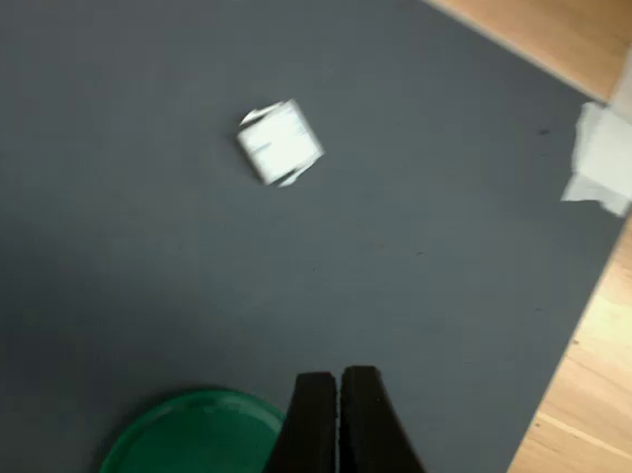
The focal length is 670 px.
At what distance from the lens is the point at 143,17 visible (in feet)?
0.822

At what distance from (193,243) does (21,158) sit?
6.9 cm

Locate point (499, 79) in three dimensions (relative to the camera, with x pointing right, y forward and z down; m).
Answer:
(0.078, 0.286, -0.067)

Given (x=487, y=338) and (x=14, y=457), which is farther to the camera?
(x=487, y=338)

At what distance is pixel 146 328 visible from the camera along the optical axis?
0.256m

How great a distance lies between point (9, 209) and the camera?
242 millimetres

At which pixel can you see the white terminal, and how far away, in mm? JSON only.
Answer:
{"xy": [278, 142], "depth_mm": 255}

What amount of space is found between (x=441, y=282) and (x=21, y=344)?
0.167 meters

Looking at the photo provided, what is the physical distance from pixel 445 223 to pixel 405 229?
0.060 ft

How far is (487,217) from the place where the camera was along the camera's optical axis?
288 millimetres

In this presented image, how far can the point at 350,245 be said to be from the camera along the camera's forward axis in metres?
0.273

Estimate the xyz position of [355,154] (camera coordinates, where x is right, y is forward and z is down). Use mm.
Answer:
(16, 272, -34)

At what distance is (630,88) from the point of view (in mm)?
302

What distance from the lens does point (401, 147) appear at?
0.909 ft

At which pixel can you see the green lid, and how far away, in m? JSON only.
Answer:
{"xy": [189, 446], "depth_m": 0.260}

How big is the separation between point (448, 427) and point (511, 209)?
9.8 centimetres

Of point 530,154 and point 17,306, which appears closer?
point 17,306

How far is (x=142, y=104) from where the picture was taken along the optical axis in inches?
9.90
